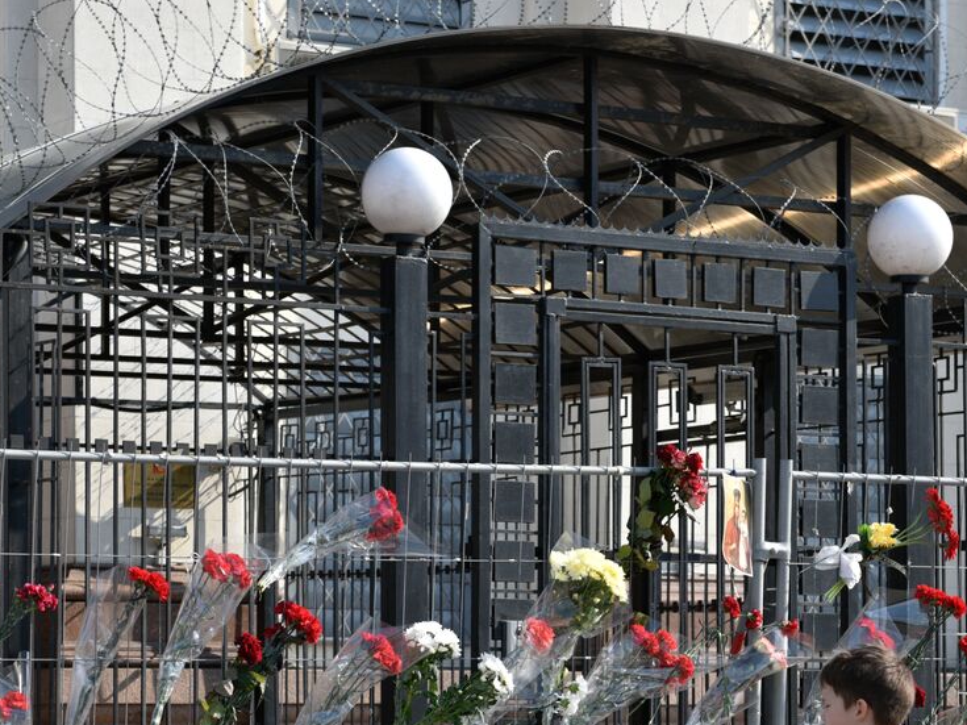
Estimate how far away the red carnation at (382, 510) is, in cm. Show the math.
Edges: (384, 487), (384, 541)
Physical size: about 18.7 cm
Apparent size = 541 - 487 = 54 px
Focal length: about 2460 px
Distance = focal length * physical size / apparent size = 2460 * 18.7 / 54 = 851.9 cm
